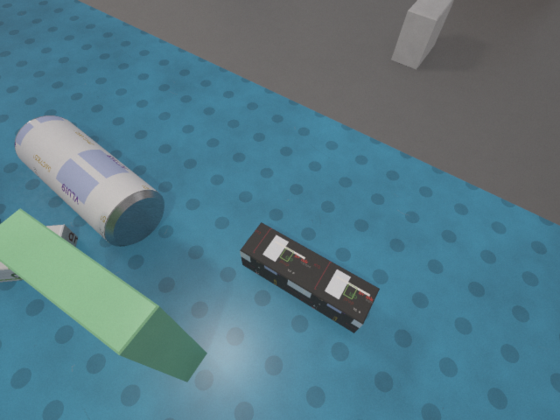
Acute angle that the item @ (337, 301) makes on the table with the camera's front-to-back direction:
60°
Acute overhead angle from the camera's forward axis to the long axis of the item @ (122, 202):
53°
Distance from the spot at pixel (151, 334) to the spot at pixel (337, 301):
12.8 centimetres
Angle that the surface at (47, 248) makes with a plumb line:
90°
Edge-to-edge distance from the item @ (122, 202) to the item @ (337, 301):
7.8 centimetres
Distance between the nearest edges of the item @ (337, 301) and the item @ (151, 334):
6.8 centimetres
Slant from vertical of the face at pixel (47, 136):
89°
